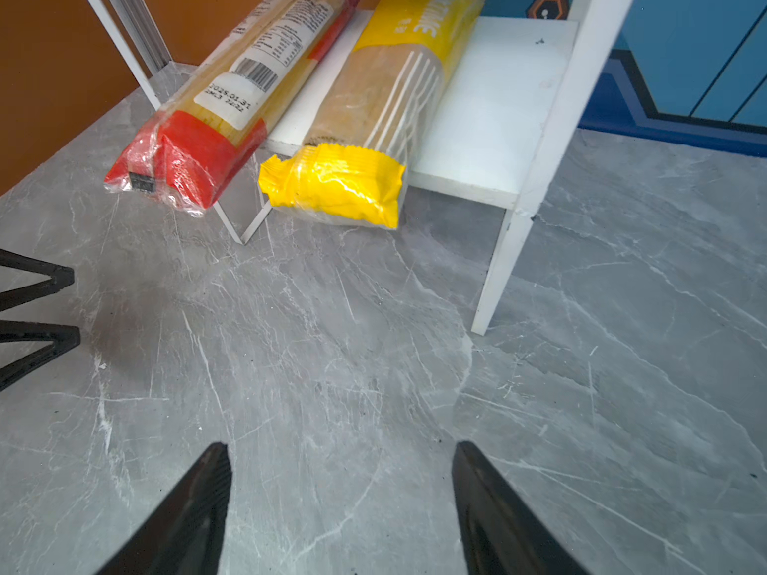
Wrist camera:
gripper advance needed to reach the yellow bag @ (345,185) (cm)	9.8
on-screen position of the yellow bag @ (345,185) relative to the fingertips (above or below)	above
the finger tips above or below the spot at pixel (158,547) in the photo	above
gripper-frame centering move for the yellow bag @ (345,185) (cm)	0.2 to the left and 5.0 up
